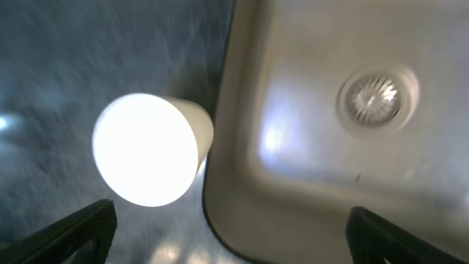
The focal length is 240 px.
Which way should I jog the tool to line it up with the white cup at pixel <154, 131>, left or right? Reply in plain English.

Compared with the jaws, the white cup at pixel <154, 131> is off to the left.

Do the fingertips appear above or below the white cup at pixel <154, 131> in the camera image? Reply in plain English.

In the camera image, the fingertips are below the white cup at pixel <154, 131>.

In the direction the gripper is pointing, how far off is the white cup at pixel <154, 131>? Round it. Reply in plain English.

The white cup at pixel <154, 131> lies ahead of the gripper tips, along the gripper axis, by 3 in.

